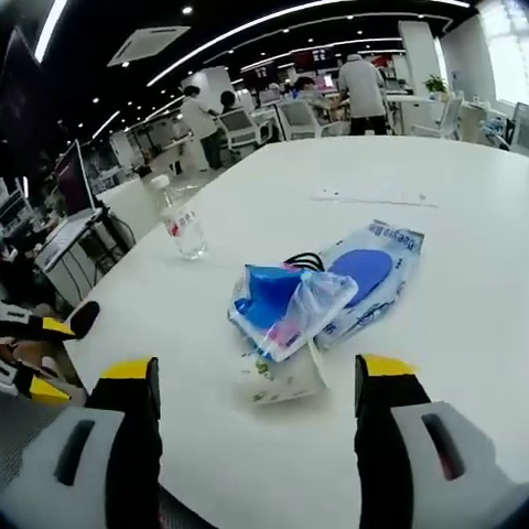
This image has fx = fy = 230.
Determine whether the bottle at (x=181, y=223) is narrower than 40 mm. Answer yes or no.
no
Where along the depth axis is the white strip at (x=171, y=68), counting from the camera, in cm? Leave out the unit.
351.2
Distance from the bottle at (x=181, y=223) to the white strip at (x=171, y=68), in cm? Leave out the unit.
537.1
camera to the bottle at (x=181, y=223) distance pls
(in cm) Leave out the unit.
40.2
